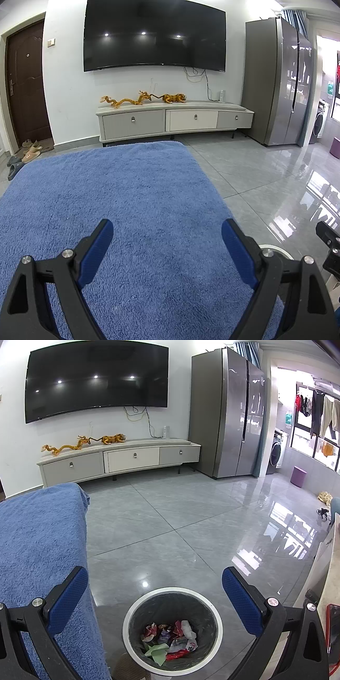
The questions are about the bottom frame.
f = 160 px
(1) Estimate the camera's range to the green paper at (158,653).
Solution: 334 millimeters
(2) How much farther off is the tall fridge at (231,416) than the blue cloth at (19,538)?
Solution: 1285 millimeters
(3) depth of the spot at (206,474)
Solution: 2004 millimeters
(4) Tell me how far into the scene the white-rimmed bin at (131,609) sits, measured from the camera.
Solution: 337 millimeters
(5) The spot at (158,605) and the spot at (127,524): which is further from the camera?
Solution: the spot at (127,524)
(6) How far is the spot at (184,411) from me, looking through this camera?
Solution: 1865 millimeters
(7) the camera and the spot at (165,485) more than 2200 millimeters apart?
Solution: no
